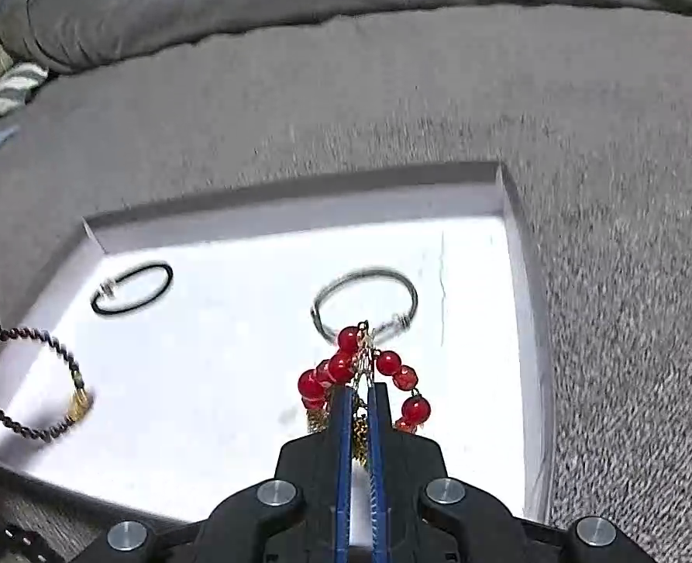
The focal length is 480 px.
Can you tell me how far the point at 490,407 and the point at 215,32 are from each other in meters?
0.786

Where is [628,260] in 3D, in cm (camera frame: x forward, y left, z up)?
(20.8, -14.0, 1.0)

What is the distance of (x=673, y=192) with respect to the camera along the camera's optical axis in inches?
9.26

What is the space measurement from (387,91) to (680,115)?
0.261 meters

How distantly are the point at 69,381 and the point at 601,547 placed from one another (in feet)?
0.889

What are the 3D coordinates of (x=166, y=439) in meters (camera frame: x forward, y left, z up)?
(0.199, 0.082, -0.072)

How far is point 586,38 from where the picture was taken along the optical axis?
1.428 feet

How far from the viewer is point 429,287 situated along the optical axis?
228mm

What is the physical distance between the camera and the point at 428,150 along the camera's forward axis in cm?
32.4

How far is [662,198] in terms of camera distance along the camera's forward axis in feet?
0.768

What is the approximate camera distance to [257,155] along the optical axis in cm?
37.9

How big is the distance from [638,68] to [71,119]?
76.7 cm

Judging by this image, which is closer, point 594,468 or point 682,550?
point 682,550

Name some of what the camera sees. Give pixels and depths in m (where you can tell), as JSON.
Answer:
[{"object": "white shallow tray", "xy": [298, 202], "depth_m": 0.273}, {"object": "black ring bracelet", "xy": [132, 288]}, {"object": "silver bangle", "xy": [367, 303]}, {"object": "dark beaded bracelet", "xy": [31, 388]}, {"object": "black bead bracelet", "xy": [8, 544]}]

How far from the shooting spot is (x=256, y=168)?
1.190 feet

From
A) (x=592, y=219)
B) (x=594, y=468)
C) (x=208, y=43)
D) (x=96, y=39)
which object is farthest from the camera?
(x=96, y=39)

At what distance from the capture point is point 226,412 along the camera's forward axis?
203 mm

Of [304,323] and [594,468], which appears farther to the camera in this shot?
[304,323]
